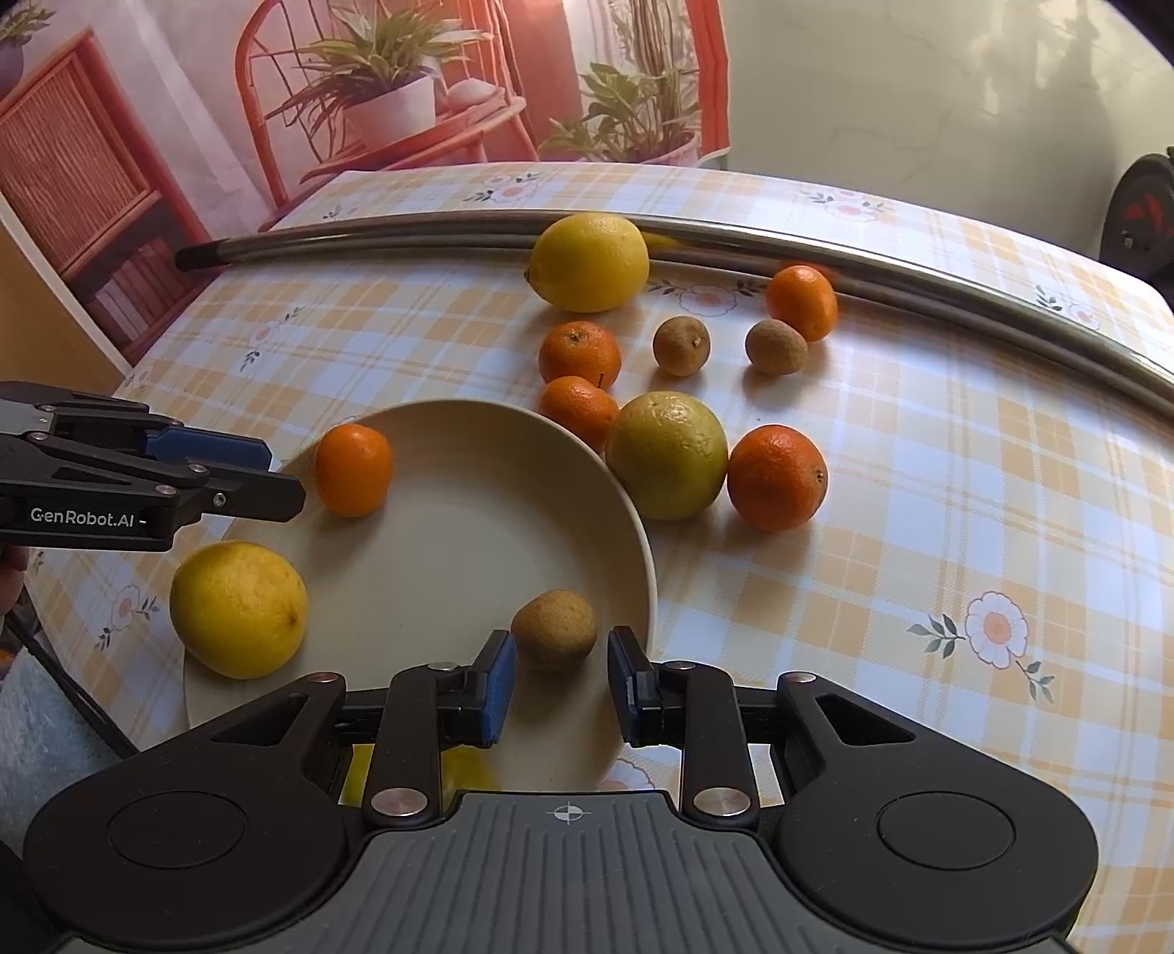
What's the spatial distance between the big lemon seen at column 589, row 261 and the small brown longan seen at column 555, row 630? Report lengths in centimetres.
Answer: Approx. 18.7 cm.
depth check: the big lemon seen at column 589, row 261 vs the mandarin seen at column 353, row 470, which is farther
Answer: The big lemon.
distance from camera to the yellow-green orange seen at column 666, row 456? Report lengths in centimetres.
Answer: Approx. 18.5 cm.
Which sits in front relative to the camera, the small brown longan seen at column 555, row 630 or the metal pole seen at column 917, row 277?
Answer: The small brown longan.
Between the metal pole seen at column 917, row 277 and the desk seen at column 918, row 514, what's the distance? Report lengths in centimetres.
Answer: Approx. 13.7 cm.
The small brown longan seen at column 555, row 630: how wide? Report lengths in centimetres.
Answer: Approx. 2.4 cm.
